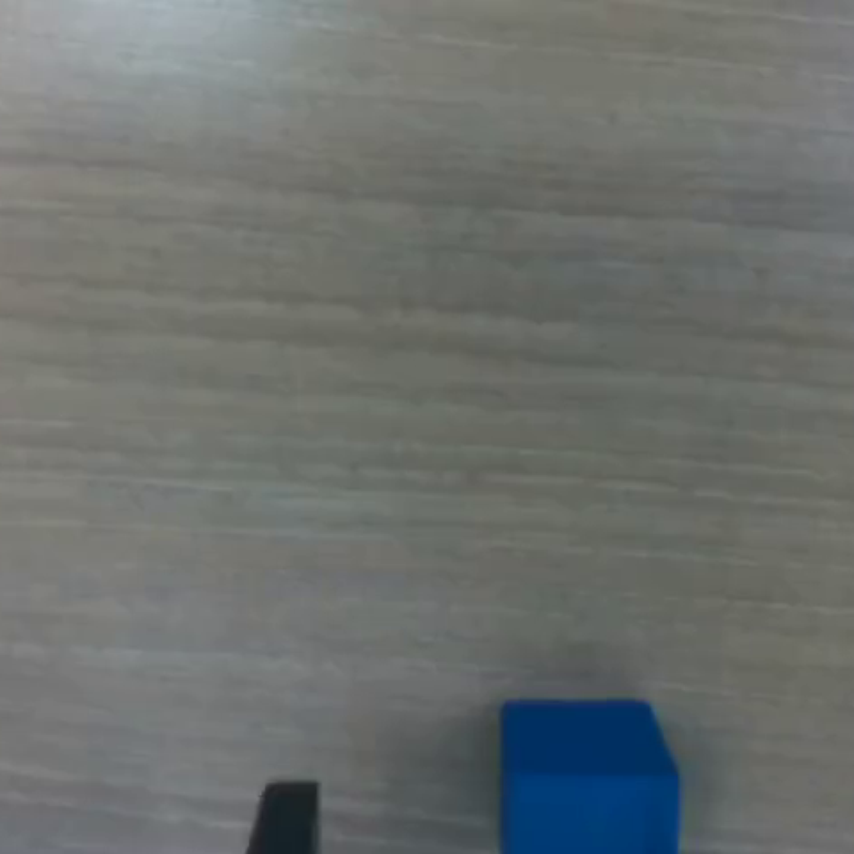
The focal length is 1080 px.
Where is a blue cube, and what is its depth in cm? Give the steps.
Location: (591, 781)
Endpoints: (502, 777), (676, 777)
Apparent size = 676 - 502 = 174 px
Actual size ~ 2.5 cm
Distance from the camera = focal length * actual size / apparent size = 1080 * 2.5 / 174 = 15.5 cm
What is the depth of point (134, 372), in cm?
17.6
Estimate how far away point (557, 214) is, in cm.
17.0
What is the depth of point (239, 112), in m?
0.17
